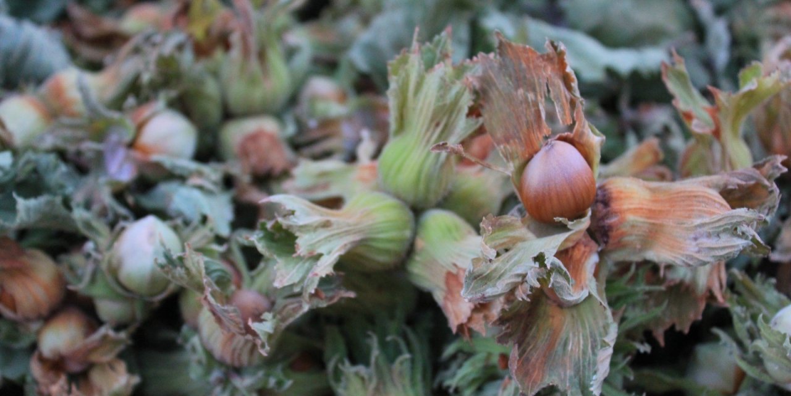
What's the camera's distance to the dried brown husk at (671, 223)? Use inches. Reply in plain English.
That's 9.3 inches.
What's the span of the green husk at (423, 124) along its longest direction? Use inches. Reply in plain English.
Estimated 1.7 inches.
What's the dried brown husk at (671, 223)'s width? Use inches. Reply in plain English.
Roughly 0.7 inches.
Any idea how wide the ripe hazelnut in husk at (557, 183) is? Use inches. Reply in plain English.
Approximately 0.7 inches.
Does the green husk at (423, 124) measure wider than 1.3 inches across?
no
Can you estimate how wide the unripe green nut at (143, 256) actually is? Use inches. Reply in plain English.
Just about 0.7 inches.
